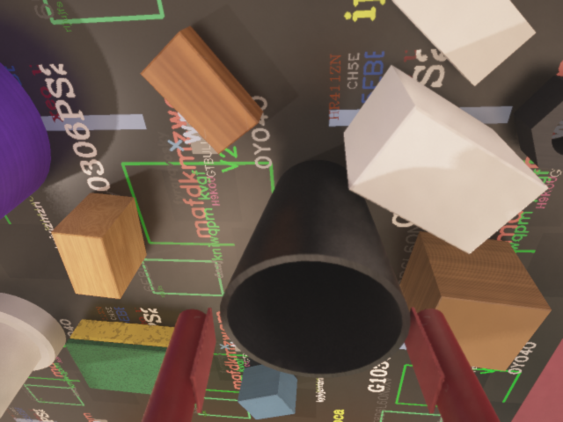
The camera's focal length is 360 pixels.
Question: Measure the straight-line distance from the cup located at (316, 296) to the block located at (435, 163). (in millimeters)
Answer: 97 millimeters

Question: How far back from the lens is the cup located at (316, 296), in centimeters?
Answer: 19.9 centimeters

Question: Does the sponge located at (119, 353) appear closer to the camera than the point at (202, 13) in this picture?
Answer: no

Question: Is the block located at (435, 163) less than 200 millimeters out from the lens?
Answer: yes

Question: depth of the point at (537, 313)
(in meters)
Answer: 0.185 meters

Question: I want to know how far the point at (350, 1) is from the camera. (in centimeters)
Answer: 16.3 centimeters

